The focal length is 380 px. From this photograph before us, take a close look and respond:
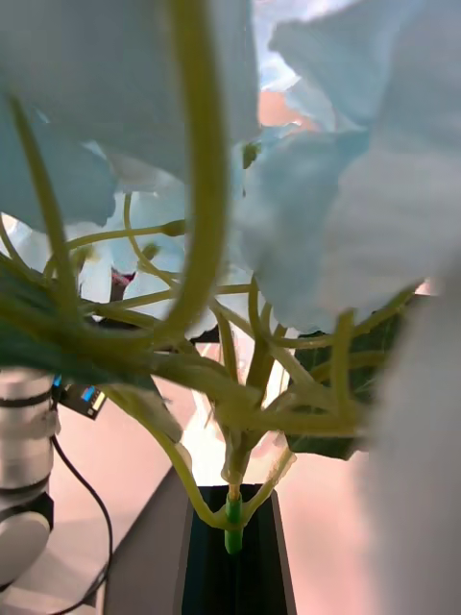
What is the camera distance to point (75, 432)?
2474 mm

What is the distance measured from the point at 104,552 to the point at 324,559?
2.959 metres

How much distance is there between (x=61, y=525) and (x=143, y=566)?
679 mm

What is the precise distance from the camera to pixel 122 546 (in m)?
2.791

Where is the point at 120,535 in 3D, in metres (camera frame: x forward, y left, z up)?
(2.790, 0.783, -1.694)

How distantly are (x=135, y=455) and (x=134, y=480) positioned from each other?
209 millimetres

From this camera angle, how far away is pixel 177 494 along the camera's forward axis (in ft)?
8.206

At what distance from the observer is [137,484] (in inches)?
107.26

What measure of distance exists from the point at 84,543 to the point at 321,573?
2886mm

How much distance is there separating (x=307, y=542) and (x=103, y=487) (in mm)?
2549

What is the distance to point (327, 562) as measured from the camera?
44.7 centimetres

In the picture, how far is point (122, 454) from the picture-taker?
8.606 ft

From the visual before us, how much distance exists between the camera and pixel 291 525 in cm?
52.4

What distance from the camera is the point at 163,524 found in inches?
96.11

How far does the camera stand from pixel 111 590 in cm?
257.3

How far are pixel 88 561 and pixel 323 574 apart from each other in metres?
3.005

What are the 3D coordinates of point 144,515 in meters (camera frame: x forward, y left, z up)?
(2.760, 0.596, -1.524)

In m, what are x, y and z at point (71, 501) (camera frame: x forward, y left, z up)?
(2.592, 1.067, -1.334)
